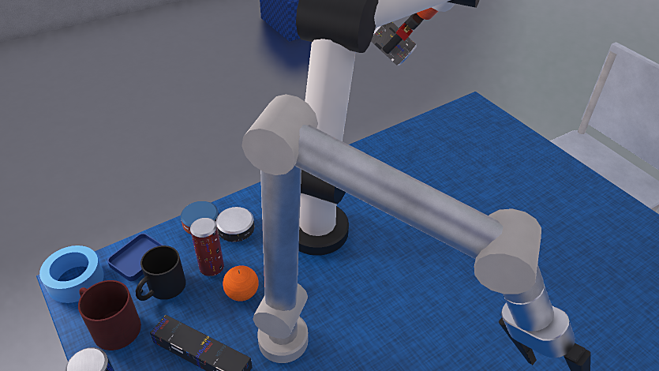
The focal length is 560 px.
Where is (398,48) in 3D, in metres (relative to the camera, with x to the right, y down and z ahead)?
(0.178, -0.355, 1.451)

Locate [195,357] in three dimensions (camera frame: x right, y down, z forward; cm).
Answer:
(-24.6, 31.6, 102.9)

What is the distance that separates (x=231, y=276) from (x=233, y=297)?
0.044 metres

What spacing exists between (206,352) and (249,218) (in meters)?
0.343

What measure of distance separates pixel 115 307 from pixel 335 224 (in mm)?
490

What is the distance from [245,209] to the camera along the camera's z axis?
4.264 feet

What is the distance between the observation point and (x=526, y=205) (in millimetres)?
1373

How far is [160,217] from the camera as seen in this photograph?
98.29 inches

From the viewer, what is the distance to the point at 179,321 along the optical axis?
1078 millimetres

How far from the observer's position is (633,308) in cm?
115.8

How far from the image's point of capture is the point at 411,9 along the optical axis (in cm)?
111.0

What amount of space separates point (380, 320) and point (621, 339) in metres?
0.479

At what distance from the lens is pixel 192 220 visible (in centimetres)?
127.2

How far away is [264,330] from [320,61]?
496 millimetres

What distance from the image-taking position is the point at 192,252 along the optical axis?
125.0cm

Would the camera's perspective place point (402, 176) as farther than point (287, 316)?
No

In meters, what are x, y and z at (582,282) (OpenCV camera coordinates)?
(0.548, 0.209, 1.205)

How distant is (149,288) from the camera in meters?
1.150

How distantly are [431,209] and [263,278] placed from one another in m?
0.604
